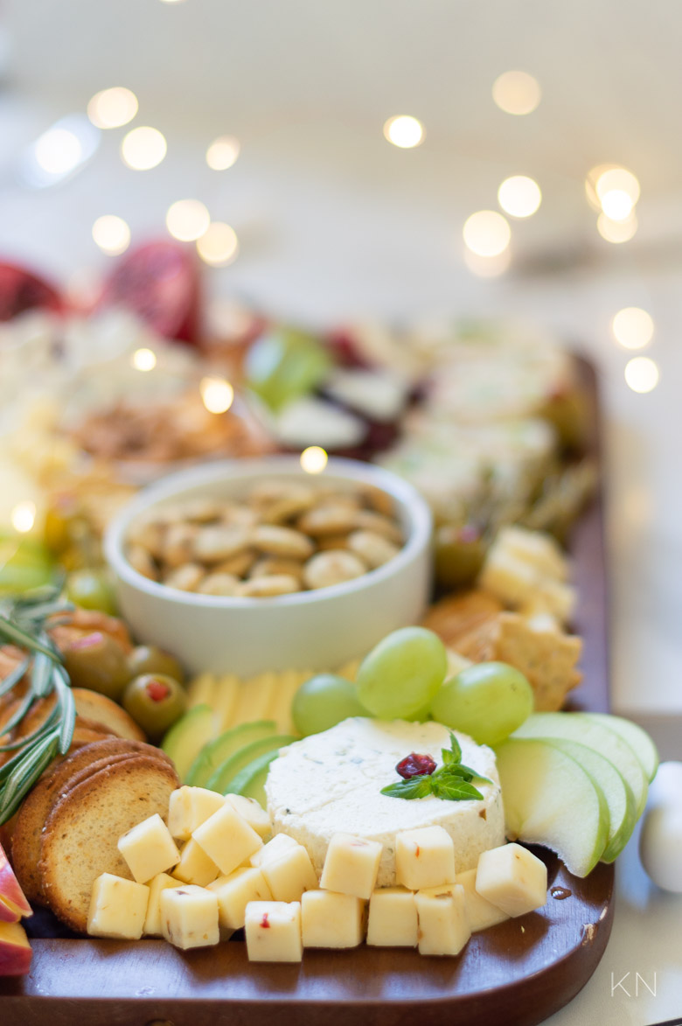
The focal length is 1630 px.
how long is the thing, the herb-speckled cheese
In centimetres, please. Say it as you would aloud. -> Seven centimetres
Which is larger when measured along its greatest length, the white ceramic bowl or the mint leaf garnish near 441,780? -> The white ceramic bowl
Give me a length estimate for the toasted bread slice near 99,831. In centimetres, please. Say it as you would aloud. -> Five centimetres
